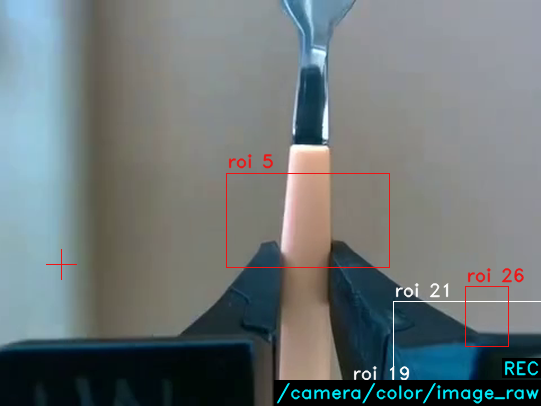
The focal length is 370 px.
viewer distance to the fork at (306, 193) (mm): 101
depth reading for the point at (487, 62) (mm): 124
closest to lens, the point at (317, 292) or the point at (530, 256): point at (317, 292)
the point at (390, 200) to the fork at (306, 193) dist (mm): 51
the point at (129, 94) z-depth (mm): 138
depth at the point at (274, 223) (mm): 143
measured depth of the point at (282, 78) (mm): 132
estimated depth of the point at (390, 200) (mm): 138
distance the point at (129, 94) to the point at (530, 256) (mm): 163
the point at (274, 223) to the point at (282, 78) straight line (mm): 54
